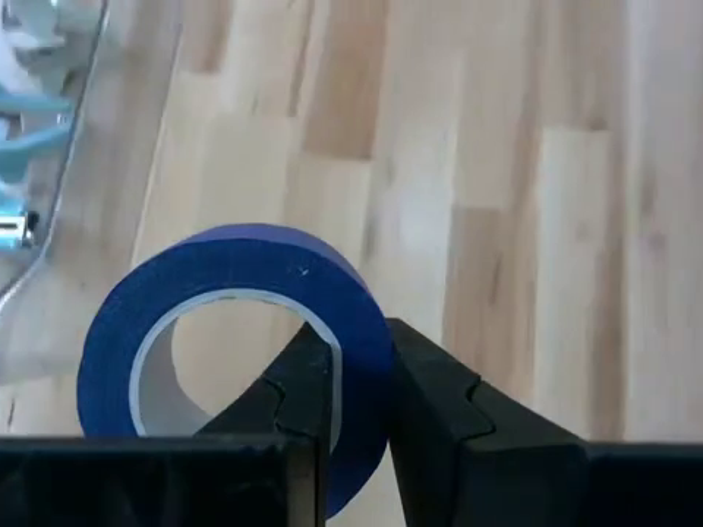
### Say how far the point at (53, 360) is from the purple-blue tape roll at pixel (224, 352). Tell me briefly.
Roughly 8.9 centimetres.

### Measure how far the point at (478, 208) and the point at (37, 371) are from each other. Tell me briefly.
About 24.1 centimetres.

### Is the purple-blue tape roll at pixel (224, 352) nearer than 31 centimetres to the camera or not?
Yes

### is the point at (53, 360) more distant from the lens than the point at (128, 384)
Yes

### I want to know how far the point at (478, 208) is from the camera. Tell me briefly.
The depth is 25.1 centimetres.

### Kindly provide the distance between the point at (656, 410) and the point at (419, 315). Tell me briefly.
Approximately 11.8 centimetres.

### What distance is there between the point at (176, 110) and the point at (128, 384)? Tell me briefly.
21.5 centimetres

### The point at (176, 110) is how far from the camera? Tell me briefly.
It's roughly 26.0 centimetres from the lens.

